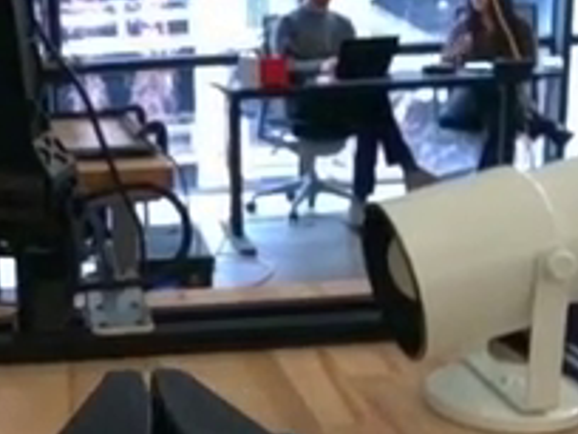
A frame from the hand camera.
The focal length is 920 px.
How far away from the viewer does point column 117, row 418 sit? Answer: 0.09 m
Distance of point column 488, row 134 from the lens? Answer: 3.93 m
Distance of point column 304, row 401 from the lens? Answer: 0.66 m
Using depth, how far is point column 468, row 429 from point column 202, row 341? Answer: 0.23 m
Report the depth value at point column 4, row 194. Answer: 0.68 m
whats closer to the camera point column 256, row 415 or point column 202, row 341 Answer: point column 256, row 415
